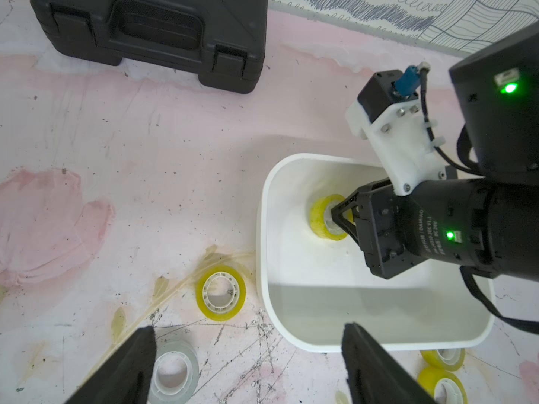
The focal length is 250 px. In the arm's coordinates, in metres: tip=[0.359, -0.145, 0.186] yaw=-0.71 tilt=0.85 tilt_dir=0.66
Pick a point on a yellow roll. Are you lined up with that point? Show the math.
Yellow roll: at (214, 312)
Where the gripper would land if lowered vertically: (214, 316)
Gap right in the image: about 0.001 m
Gap up in the image: about 0.003 m
Image right, in the arm's axes = (cos(yaw), sin(yaw)) = (cos(-0.71), sin(-0.71)) = (0.758, -0.652)
Image up, in the arm's axes = (-sin(yaw), cos(yaw)) = (0.652, 0.758)
Move = gap right * image right + gap up * image up = 0.001 * (0.758, -0.652) + 0.003 * (0.652, 0.758) = (0.003, 0.002) m
New position = tip + move = (0.359, -0.145) + (0.003, 0.002) = (0.362, -0.143) m
Length of the move = sqrt(0.003^2 + 0.002^2) = 0.004 m
Lined up (within 0.02 m)? 0.004 < 0.02, so yes
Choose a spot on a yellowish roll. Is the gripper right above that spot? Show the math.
Yellowish roll: at (438, 380)
Where the gripper would land if lowered vertically: (214, 316)
Gap right in the image: about 0.238 m
Gap up in the image: about -0.063 m
Image right, in the arm's axes = (cos(yaw), sin(yaw)) = (cos(-0.71), sin(-0.71)) = (0.758, -0.652)
Image up, in the arm's axes = (-sin(yaw), cos(yaw)) = (0.652, 0.758)
Move = gap right * image right + gap up * image up = 0.238 * (0.758, -0.652) + (-0.063) * (0.652, 0.758) = (0.139, -0.203) m
New position = tip + move = (0.359, -0.145) + (0.139, -0.203) = (0.498, -0.348) m
Length of the move = sqrt(0.139^2 + (-0.203)^2) = 0.246 m
Lined up (within 0.02 m)? 0.246 >= 0.02, so no
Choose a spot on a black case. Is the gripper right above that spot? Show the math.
Black case: at (185, 25)
Where the gripper would land if lowered vertically: (214, 316)
Gap right in the image: about -0.048 m
Gap up in the image: about 0.281 m
Image right, in the arm's axes = (cos(yaw), sin(yaw)) = (cos(-0.71), sin(-0.71)) = (0.758, -0.652)
Image up, in the arm's axes = (-sin(yaw), cos(yaw)) = (0.652, 0.758)
Move = gap right * image right + gap up * image up = -0.048 * (0.758, -0.652) + 0.281 * (0.652, 0.758) = (0.147, 0.244) m
New position = tip + move = (0.359, -0.145) + (0.147, 0.244) = (0.506, 0.099) m
Length of the move = sqrt(0.147^2 + 0.244^2) = 0.285 m
Lined up (within 0.02 m)? 0.285 >= 0.02, so no
